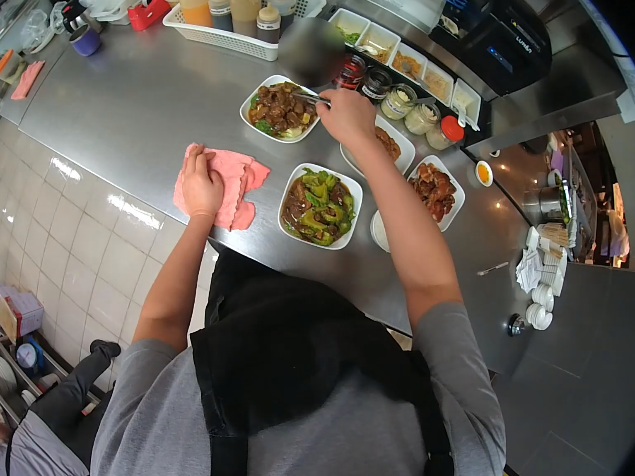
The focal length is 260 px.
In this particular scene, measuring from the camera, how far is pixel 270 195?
51.1cm

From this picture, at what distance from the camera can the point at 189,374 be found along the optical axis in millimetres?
176

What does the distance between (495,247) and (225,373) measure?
83.0cm

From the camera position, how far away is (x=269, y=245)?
50.8 centimetres

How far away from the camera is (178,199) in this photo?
45.4 centimetres

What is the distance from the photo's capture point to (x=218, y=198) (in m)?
0.458

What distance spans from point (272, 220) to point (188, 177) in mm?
189

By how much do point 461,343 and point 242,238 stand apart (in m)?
0.425

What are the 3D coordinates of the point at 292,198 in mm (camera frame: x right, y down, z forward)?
(-48, -77, 485)

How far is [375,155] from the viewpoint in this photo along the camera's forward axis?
1.123ft

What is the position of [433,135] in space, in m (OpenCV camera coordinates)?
(0.298, -0.262, 0.563)

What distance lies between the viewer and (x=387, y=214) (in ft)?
1.148

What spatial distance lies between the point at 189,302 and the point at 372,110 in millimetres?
415

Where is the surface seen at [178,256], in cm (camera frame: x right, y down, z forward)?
(-21.6, 2.7, 35.7)

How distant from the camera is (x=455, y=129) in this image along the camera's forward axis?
19.73 inches

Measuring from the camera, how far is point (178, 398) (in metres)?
0.152
